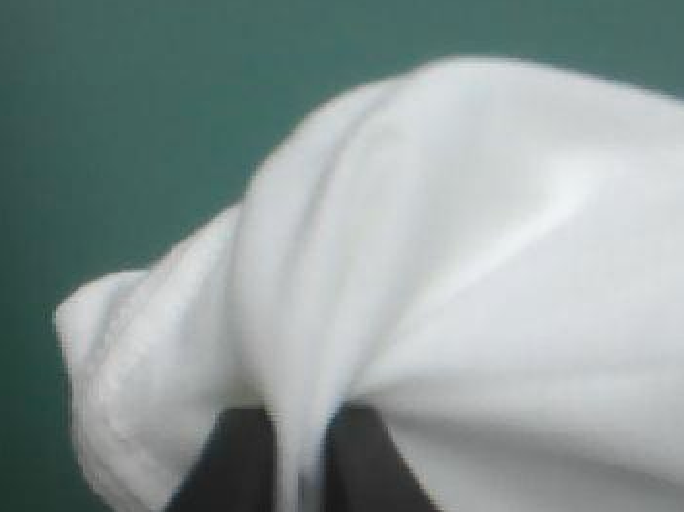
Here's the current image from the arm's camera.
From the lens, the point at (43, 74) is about 0.24 metres away.
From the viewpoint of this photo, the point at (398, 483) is 0.10 metres away.
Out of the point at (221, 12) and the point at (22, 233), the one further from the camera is the point at (221, 12).
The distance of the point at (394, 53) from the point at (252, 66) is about 0.04 metres.
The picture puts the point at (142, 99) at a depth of 0.24 metres.
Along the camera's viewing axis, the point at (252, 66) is 0.25 metres out.
